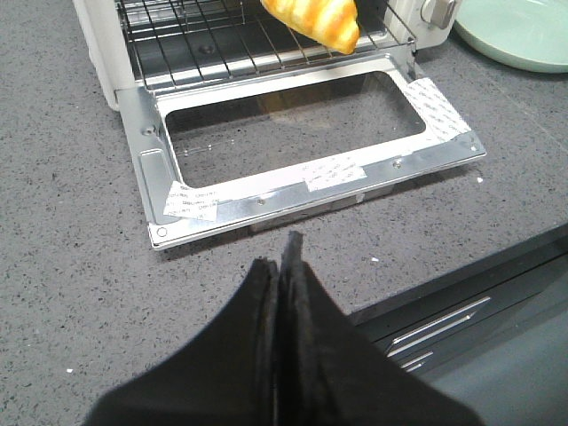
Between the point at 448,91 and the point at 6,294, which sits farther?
the point at 448,91

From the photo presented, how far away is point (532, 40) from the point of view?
1.759ft

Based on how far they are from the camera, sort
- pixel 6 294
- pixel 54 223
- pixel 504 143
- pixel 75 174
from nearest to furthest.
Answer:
pixel 6 294, pixel 54 223, pixel 75 174, pixel 504 143

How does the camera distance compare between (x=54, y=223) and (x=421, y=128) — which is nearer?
(x=54, y=223)

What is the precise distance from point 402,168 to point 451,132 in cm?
6.4

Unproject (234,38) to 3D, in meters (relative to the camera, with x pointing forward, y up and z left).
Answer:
(0.439, 0.155, 0.050)

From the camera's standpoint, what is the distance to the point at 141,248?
0.339 m

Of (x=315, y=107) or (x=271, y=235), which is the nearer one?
(x=271, y=235)

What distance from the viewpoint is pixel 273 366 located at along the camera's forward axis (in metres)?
0.094

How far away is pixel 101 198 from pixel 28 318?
106mm

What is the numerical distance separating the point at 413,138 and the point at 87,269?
0.283 m

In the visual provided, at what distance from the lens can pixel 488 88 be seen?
482 millimetres

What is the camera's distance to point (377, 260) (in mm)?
344

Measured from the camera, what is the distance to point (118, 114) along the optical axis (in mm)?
426

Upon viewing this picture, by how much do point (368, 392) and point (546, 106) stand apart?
501mm

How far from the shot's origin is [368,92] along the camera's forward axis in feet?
1.499

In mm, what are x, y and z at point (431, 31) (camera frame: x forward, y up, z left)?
(457, 169, -153)

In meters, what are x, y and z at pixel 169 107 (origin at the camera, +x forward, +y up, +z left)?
(0.380, 0.074, 0.100)

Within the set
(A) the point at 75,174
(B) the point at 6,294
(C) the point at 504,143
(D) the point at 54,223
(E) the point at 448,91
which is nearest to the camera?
(B) the point at 6,294

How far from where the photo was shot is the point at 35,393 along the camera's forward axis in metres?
0.273

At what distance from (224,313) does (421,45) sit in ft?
1.483

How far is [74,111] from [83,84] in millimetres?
40

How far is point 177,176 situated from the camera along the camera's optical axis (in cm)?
33.7
